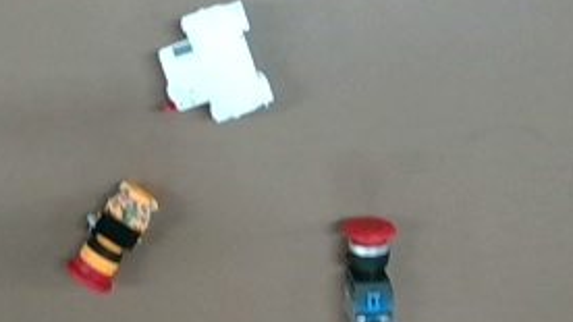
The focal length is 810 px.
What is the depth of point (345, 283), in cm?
60.6
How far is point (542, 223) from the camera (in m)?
0.604
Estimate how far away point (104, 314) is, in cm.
60.6
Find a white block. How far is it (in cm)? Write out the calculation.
Pixel: (221, 65)
Edge pixels: (192, 14), (228, 120)
Apparent span = √((228 - 192)² + (120 - 14)²) = 112 px
Physical span ≈ 7.8 cm
Distance from the camera = focal length · physical span / apparent span = 810 · 7.8 / 112 = 56.4 cm
